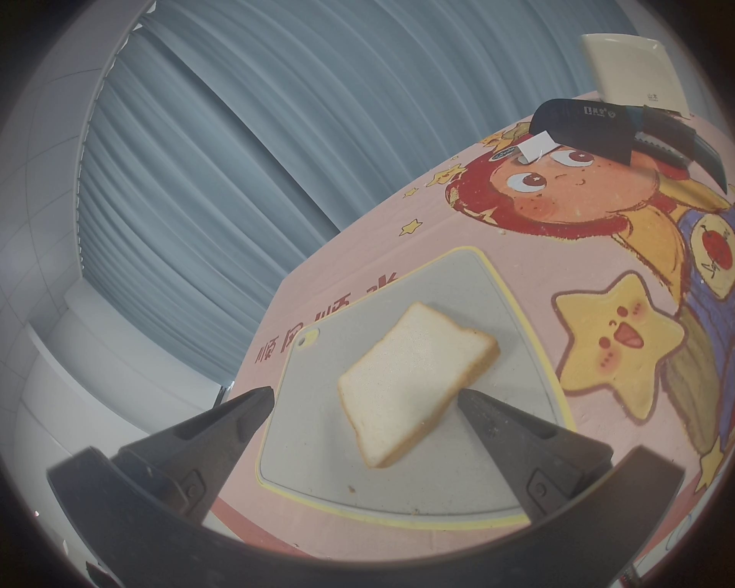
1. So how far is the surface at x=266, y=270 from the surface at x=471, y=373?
About 52.1 inches.
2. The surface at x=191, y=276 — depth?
About 46.7 inches.
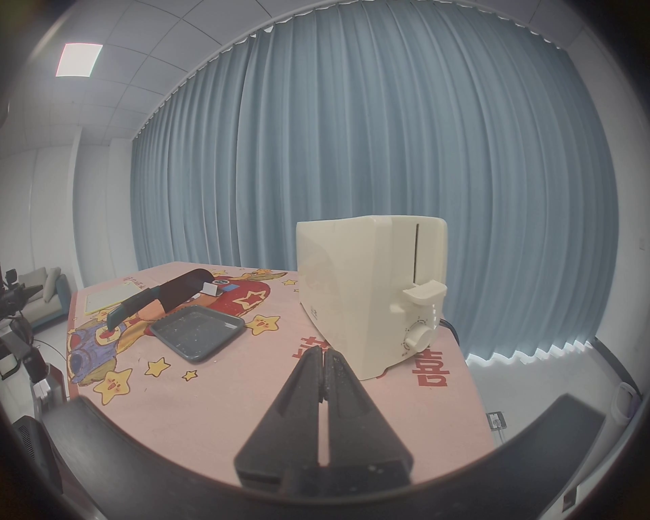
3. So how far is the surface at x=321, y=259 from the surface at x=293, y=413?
About 6.5 inches.
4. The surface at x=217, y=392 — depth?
About 5.3 inches.
